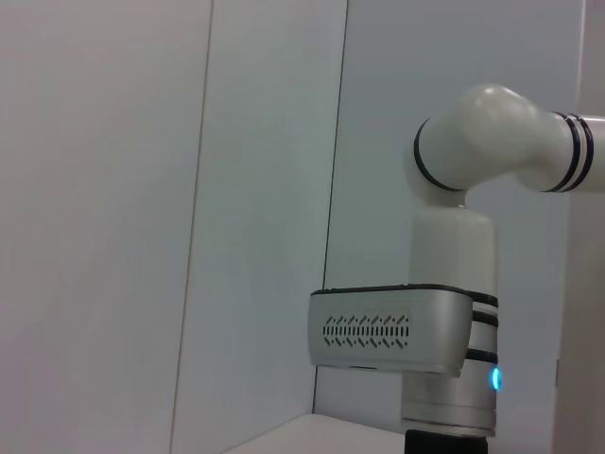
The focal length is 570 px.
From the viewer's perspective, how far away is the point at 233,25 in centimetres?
76.6

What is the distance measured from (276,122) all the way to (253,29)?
0.137 meters

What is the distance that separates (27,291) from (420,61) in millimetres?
750

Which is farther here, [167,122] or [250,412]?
[250,412]

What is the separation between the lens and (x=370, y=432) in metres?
0.954

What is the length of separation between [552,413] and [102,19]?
792 mm

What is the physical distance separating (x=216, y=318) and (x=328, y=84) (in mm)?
487

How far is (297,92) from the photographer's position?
0.931m

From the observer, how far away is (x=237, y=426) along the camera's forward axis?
2.679ft

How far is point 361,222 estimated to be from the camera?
3.378 ft

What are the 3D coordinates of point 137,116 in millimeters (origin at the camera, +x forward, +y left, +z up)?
(611, 167, 119)

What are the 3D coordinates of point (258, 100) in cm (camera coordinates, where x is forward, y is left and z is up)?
(83.0, 5.4, 18.5)

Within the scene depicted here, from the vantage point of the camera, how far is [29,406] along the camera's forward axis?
501 millimetres

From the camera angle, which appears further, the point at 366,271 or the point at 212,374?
the point at 366,271

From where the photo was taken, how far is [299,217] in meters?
0.957

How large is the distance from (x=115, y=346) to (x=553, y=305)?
0.634 m

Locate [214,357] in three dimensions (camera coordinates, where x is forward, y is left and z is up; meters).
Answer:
(0.754, 0.107, -0.167)

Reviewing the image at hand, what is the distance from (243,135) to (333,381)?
0.493m

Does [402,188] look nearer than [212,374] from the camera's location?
No

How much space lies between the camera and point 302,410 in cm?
101.2

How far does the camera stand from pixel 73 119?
534mm
